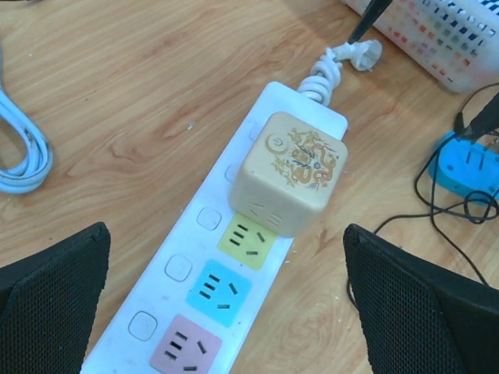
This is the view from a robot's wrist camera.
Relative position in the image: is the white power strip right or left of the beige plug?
Left
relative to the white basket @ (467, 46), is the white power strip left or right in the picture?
Left
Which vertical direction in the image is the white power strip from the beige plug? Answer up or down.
Down
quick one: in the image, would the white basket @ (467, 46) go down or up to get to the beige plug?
Down
